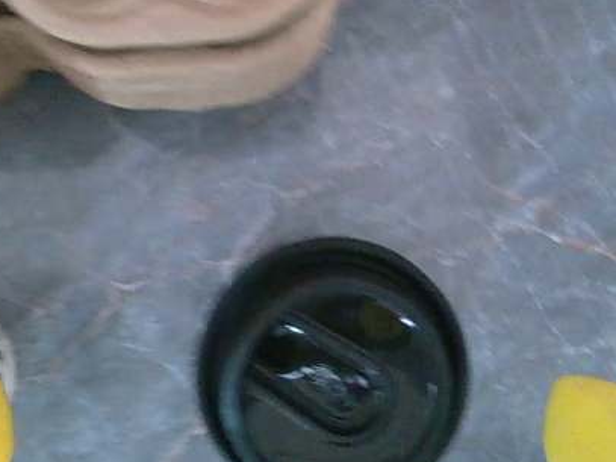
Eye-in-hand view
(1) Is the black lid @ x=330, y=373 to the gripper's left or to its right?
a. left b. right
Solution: b.
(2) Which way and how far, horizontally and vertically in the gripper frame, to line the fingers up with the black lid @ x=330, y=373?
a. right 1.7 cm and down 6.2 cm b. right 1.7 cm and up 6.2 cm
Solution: a.
